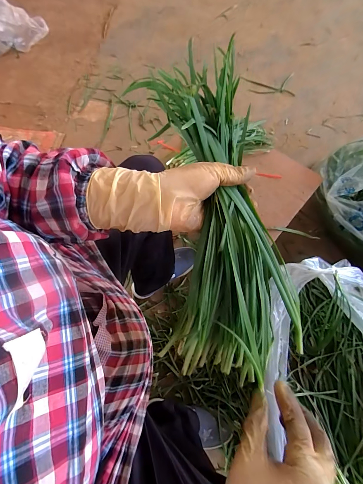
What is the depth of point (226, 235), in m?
0.250
